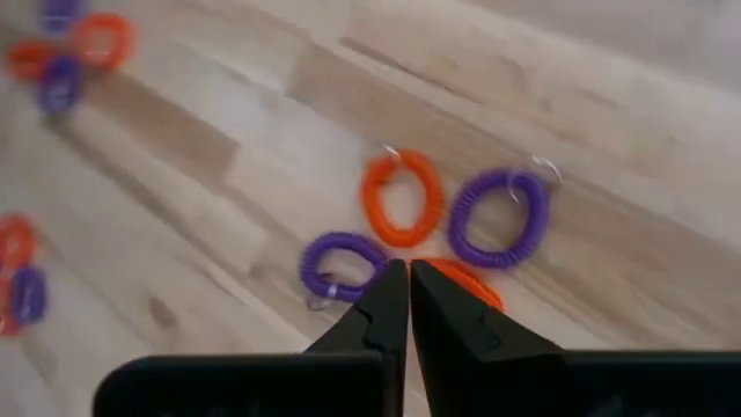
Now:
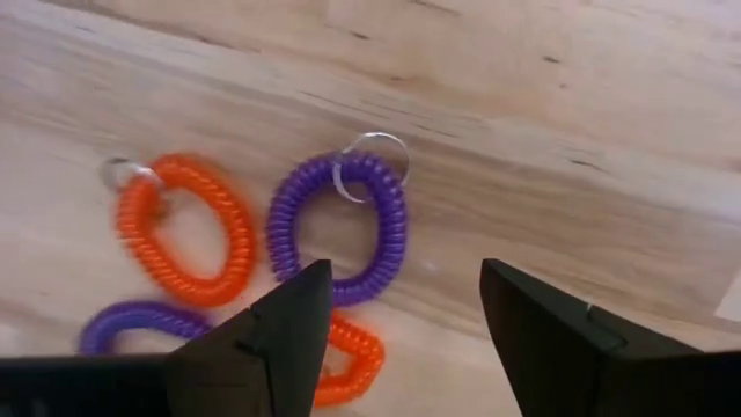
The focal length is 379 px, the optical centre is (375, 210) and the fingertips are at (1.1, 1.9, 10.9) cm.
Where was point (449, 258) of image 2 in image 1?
[567, 258]
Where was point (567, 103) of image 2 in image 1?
[681, 175]
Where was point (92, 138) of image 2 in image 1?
[365, 130]
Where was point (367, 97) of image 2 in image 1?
[542, 142]
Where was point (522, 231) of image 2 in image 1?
[628, 251]
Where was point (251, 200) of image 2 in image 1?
[446, 188]
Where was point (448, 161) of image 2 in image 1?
[586, 191]
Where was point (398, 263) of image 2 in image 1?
[531, 252]
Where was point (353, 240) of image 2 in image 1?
[503, 227]
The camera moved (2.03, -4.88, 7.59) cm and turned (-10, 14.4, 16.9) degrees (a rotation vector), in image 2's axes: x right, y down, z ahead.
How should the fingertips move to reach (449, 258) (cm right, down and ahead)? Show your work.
Match in image 1: (567, 258)
Lens distortion: small
Without the rotation = (567, 258) rotated by (10, -14.4, -16.9) degrees = (456, 151)
Parallax in y = 151 − 258 = -107 px
Pixels from centre = 151 − 210 = -59 px
Depth = (focal length × move down − pixels from centre × move ahead) / parallax = (379 × (-4.88) − (-59) × 7.59) / (-107) = (-1849.52 − (-447.81)) / (-107) = -1401.71 / (-107) = 13.1 cm
Right of the camera = (x − centre x) × depth / focal length = (449 − 375) × 13.1 / 379 = 2.6 cm
Down from the camera = (y − centre y) × depth / focal length = (258 − 210) × 13.1 / 379 = 1.7 cm
From the fingertips = (right, down, depth) − fingertips = (2.6, 1.7, 13.1) − (1.1, 1.9, 10.9) = (1.5, -0.2, 2.2) cm
Between the fingers? no
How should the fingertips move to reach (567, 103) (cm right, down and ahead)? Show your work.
Match in image 1: (681, 175)
Lens distortion: small
Without the rotation = (681, 175) rotated by (10, -14.4, -16.9) degrees = (530, 50)
Parallax in y = 50 − 103 = -53 px
Pixels from centre = 50 − 210 = -160 px
Depth = (focal length × move down − pixels from centre × move ahead) / parallax = (379 × (-4.88) − (-160) × 7.59) / (-53) = (-1849.52 − (-1214.4)) / (-53) = -635.12 / (-53) = 12.0 cm
Right of the camera = (x − centre x) × depth / focal length = (567 − 375) × 12.0 / 379 = 6.1 cm
Down from the camera = (y − centre y) × depth / focal length = (103 − 210) × 12.0 / 379 = -3.4 cm
From the fingertips = (right, down, depth) − fingertips = (6.1, -3.4, 12.0) − (1.1, 1.9, 10.9) = (5.0, -5.3, 1.1) cm
Between the fingers? no
